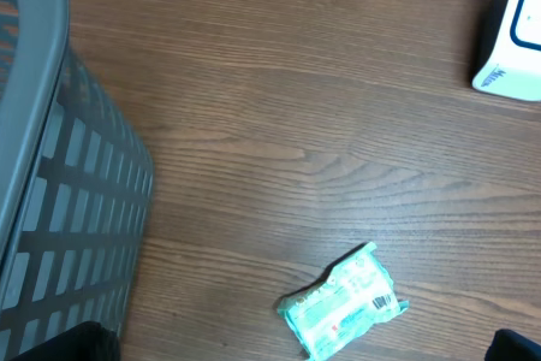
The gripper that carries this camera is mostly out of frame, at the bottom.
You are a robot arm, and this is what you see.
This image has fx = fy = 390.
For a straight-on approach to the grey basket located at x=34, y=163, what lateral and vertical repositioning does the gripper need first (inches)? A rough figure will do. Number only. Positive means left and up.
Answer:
(4, 1)
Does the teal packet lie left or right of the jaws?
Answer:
right
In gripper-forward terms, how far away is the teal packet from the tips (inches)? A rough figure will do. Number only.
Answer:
9
